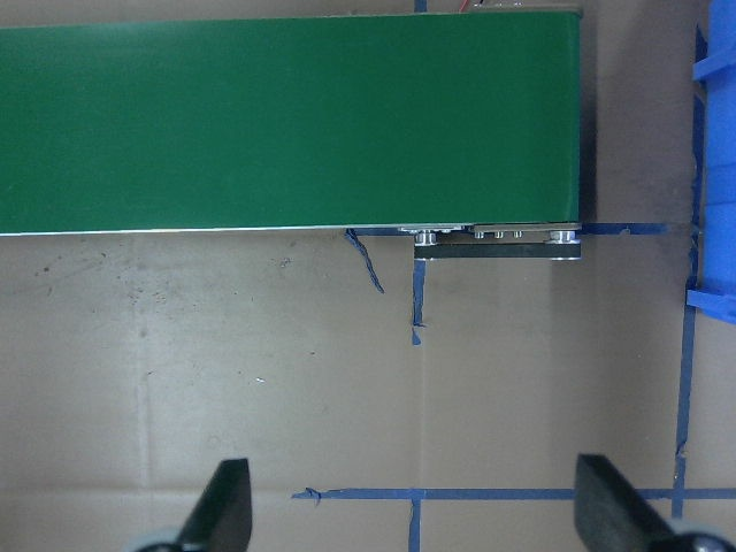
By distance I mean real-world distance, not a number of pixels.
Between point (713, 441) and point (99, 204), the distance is 0.55 metres.
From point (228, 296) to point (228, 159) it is 0.13 metres.
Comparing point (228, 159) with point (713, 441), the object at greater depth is point (713, 441).
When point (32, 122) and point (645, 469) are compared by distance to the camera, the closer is point (32, 122).
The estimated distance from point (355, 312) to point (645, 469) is 0.30 metres.
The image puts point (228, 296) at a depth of 0.47 metres.
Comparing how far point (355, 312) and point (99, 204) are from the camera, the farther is point (355, 312).
